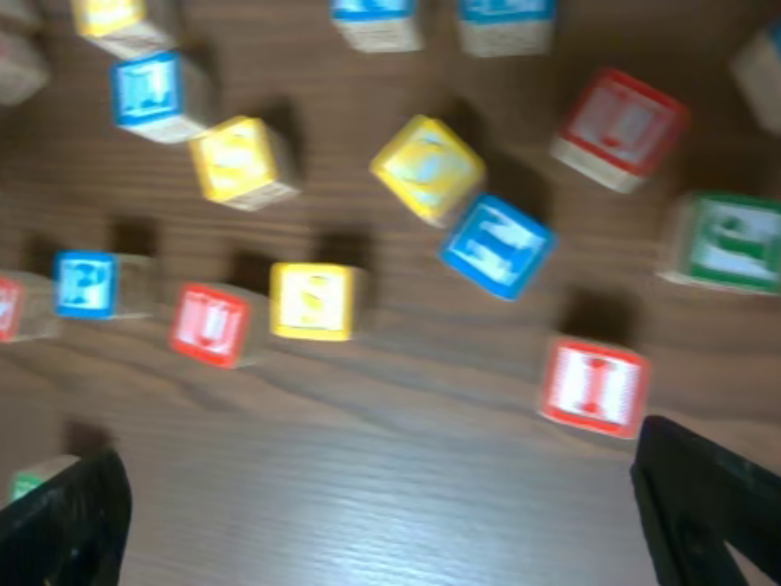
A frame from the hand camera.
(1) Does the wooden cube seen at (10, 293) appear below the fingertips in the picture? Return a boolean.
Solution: False.
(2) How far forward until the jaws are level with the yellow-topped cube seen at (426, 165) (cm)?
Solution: Roughly 13.9 cm ahead of the tips.
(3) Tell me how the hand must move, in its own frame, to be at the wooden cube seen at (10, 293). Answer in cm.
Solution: Go 17.2 cm left, 4.4 cm down and 16.4 cm forward.
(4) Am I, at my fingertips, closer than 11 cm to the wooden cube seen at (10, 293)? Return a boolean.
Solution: False
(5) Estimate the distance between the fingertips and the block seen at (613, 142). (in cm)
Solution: About 15.7 cm straight-line.
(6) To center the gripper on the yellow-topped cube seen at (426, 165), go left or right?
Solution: Confirmed: right.
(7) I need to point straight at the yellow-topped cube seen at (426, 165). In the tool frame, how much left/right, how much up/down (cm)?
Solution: Move 2.4 cm right and 2.4 cm up.
